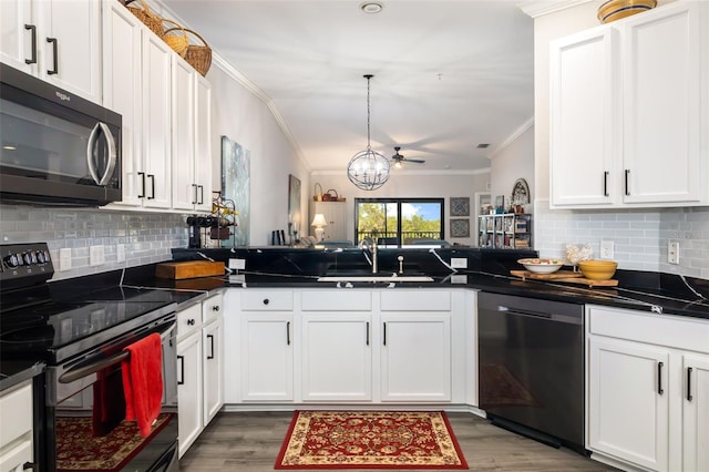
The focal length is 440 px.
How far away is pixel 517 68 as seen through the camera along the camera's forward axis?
4.11m

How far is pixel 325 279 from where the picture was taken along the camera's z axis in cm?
299

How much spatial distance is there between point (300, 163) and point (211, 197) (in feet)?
18.9

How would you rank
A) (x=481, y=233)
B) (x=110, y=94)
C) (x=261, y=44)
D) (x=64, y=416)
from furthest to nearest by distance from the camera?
(x=481, y=233)
(x=261, y=44)
(x=110, y=94)
(x=64, y=416)

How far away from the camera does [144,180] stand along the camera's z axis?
215 centimetres

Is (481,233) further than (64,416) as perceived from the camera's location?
Yes

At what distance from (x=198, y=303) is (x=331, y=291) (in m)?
0.80

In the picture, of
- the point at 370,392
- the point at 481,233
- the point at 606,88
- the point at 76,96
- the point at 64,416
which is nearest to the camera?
the point at 64,416

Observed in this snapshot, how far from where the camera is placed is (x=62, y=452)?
127 cm

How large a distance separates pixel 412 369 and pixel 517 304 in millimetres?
778

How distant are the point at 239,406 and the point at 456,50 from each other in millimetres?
3195

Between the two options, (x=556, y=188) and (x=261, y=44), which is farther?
(x=261, y=44)

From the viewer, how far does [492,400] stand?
2643mm

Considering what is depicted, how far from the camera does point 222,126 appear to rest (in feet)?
12.4

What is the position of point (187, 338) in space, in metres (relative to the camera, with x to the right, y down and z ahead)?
(-0.82, 0.51, 2.19)

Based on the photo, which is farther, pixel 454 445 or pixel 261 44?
pixel 261 44

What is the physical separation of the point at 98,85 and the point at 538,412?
2.64 metres

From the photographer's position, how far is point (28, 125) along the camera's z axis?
4.55 ft

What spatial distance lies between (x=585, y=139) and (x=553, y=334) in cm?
109

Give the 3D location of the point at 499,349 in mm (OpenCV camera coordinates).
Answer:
(840, 660, 2580)

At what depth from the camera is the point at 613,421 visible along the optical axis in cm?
212

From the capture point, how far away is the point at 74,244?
211 cm

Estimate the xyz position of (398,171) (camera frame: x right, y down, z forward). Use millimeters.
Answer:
(1050, -1555, 10656)
